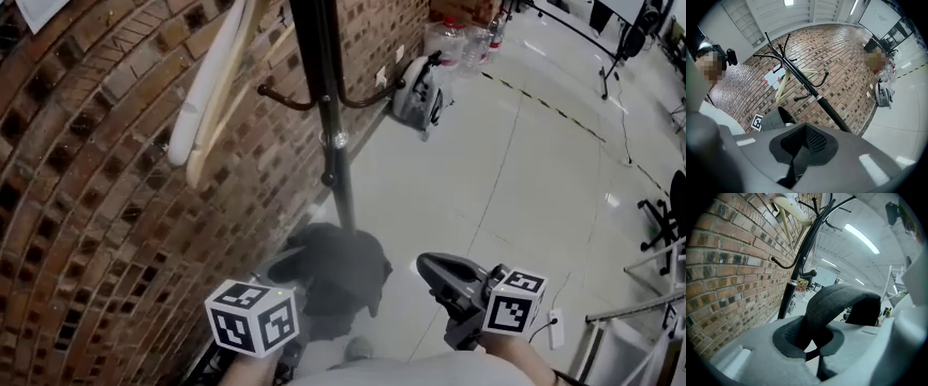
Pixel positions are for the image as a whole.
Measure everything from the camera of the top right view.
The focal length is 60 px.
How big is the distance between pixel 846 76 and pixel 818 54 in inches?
21.35

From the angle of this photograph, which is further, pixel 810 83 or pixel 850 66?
pixel 850 66

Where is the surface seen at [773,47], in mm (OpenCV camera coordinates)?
(-300, -434, 383)

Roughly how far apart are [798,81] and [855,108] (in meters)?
0.848

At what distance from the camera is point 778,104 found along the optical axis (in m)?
0.624

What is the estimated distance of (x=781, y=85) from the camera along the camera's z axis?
375 mm

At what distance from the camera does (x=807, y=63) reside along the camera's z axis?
712mm

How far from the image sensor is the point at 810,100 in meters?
0.640

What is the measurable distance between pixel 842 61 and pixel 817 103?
0.774m

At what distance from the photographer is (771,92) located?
0.642 metres

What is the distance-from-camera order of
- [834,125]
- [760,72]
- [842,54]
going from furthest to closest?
[842,54] > [760,72] > [834,125]

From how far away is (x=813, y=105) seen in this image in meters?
0.632

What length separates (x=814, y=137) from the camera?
77 millimetres

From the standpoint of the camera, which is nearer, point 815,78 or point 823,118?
point 823,118

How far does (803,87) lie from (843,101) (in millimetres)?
535

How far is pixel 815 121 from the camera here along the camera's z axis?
60.8 cm

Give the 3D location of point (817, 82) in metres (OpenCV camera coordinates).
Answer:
(0.130, -0.168, 0.675)

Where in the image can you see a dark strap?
(794, 167)
